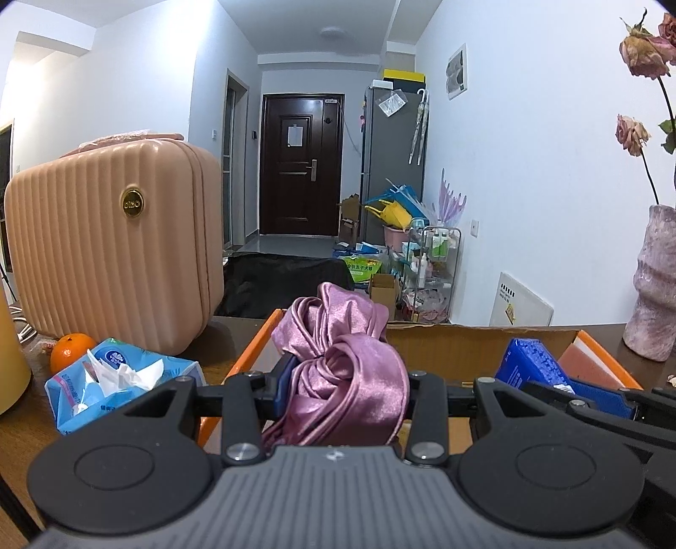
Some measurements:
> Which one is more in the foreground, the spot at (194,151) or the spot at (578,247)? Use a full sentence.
Between the spot at (578,247) and the spot at (194,151), the nearer to the camera turns out to be the spot at (194,151).
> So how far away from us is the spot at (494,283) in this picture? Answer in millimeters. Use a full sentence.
The distance from the camera to the spot at (494,283) is 1375mm.
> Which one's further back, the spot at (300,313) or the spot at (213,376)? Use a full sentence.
Given the spot at (300,313) and the spot at (213,376), the farther one from the lens is the spot at (213,376).
